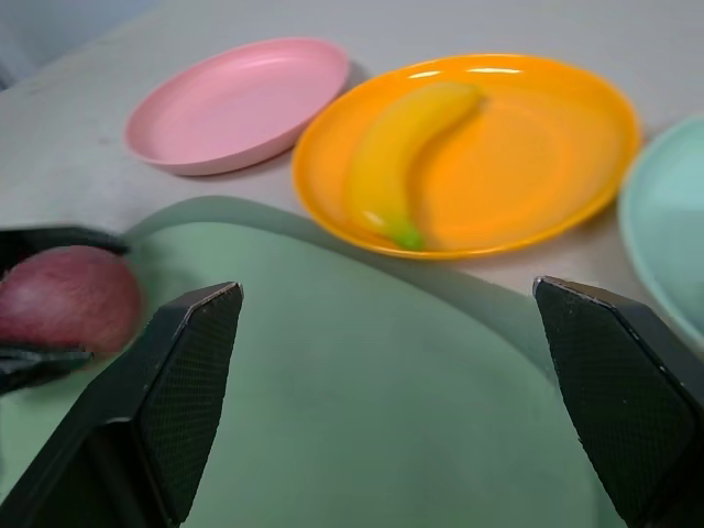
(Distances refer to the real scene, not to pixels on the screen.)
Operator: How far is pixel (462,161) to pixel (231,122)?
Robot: Approx. 8.2 in
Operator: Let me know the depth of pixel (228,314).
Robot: Approx. 3.6 in
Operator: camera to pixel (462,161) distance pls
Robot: Approx. 10.3 in
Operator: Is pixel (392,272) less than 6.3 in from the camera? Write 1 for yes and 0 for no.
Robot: 0
